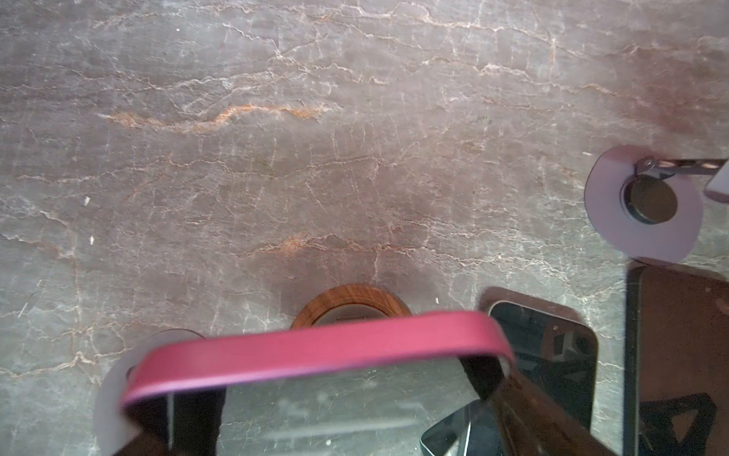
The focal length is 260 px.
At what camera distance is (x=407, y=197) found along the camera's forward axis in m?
0.19

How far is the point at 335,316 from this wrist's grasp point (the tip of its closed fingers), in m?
0.07

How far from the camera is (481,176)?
19.5 cm

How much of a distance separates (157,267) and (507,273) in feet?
0.81

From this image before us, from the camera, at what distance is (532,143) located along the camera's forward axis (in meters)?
0.20

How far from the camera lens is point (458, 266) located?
0.18 metres

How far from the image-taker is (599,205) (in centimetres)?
19.1

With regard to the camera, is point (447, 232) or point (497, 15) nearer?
point (447, 232)

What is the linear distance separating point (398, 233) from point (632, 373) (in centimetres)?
17.0

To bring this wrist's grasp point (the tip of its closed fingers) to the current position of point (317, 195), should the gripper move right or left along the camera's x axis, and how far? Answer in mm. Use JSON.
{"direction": "left", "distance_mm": 32}

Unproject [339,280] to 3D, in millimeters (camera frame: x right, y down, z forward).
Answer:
(-15, 35, 179)

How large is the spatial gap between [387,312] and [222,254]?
12.2cm

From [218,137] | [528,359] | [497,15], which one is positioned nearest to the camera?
[528,359]

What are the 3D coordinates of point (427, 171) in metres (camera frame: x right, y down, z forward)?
(0.050, -0.039, 0.196)

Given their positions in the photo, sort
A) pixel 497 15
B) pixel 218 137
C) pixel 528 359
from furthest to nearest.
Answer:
pixel 497 15 → pixel 218 137 → pixel 528 359

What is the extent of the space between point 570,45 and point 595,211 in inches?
5.40

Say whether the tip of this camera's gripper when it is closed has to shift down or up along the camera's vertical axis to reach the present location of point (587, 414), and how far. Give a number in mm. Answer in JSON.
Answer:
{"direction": "down", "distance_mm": 56}

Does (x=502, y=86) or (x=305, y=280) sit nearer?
(x=305, y=280)

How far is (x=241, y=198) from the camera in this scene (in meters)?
0.19

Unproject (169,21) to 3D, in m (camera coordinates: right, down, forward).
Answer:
(-0.166, -0.166, 0.222)

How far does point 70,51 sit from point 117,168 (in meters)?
0.12

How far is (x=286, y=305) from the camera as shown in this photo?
0.17m

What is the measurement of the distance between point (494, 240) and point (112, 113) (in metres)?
0.31

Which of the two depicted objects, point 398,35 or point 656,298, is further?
point 398,35

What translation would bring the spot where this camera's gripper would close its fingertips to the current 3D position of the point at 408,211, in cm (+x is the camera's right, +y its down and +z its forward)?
(3.5, -6.1, 9.5)

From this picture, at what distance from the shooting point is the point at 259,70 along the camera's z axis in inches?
8.37

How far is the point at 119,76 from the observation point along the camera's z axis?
8.29 inches
